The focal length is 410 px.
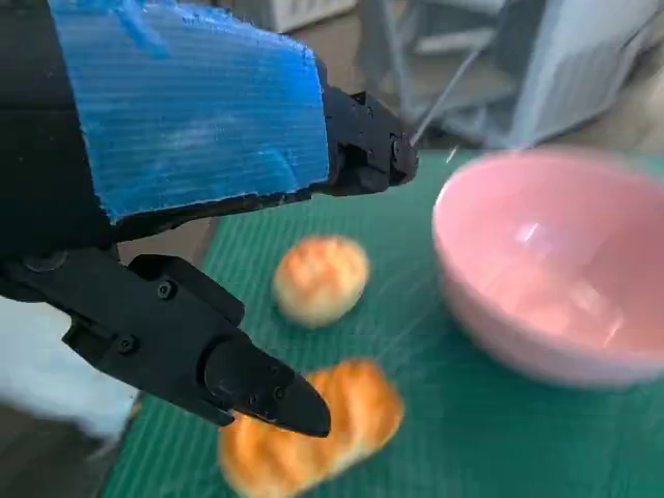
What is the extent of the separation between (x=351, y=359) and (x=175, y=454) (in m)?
0.138

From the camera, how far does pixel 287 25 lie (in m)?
2.106

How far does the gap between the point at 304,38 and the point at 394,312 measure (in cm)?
208.8

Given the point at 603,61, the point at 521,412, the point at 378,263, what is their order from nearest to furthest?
1. the point at 521,412
2. the point at 378,263
3. the point at 603,61

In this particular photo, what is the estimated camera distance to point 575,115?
5.058ft

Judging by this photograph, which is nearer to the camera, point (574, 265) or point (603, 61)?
point (574, 265)

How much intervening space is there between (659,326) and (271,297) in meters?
0.296

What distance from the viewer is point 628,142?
4.748ft

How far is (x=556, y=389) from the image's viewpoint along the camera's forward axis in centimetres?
29.1

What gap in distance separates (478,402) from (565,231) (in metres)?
0.167

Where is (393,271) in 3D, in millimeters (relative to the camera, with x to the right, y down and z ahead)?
(58, 18, 377)

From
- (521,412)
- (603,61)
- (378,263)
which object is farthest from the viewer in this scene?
(603,61)

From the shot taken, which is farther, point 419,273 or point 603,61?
point 603,61

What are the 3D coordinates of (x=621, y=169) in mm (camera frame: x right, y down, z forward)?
(225, -63, 312)

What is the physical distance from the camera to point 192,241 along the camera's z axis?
41.5 cm

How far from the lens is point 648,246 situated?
31.0cm

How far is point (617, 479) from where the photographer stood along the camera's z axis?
0.249 meters

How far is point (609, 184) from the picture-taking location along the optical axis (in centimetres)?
31.8

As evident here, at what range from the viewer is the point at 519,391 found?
291mm

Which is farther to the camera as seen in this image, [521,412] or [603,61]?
[603,61]

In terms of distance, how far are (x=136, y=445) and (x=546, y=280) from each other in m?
0.343

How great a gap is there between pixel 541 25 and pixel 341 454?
1382 mm

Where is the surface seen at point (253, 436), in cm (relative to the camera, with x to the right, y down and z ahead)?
(-4.2, 10.1, 22.2)
